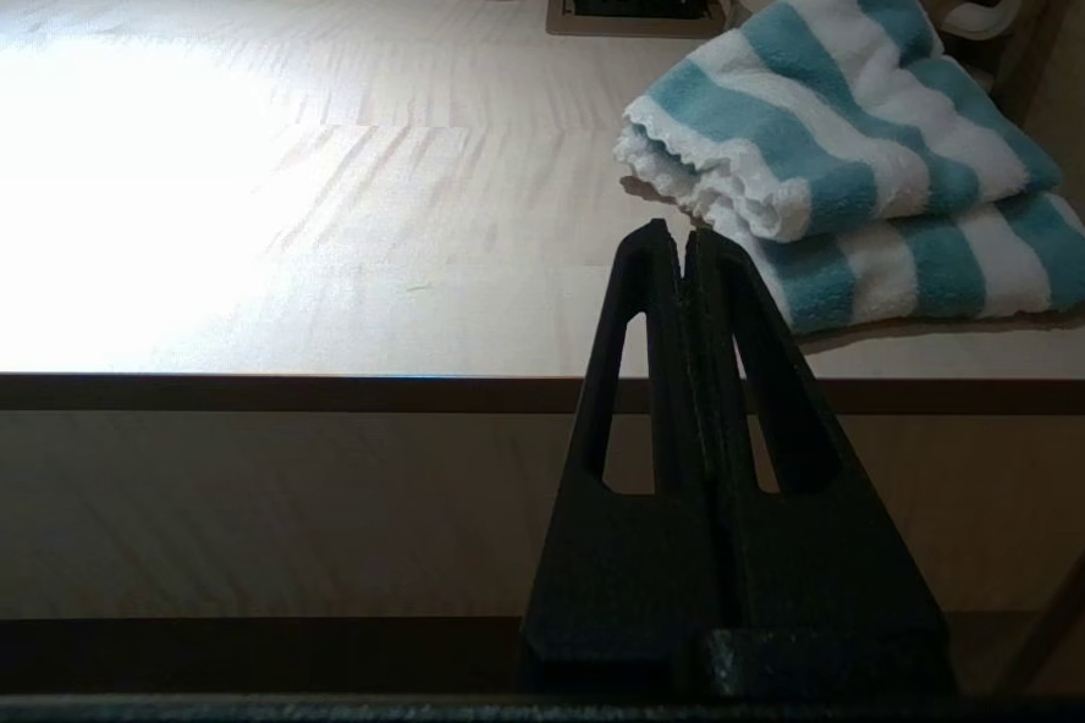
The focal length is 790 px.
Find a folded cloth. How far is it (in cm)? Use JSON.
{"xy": [853, 150], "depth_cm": 31.7}
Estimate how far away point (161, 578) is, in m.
0.35
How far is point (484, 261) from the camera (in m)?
0.35
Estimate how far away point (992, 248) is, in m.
0.33
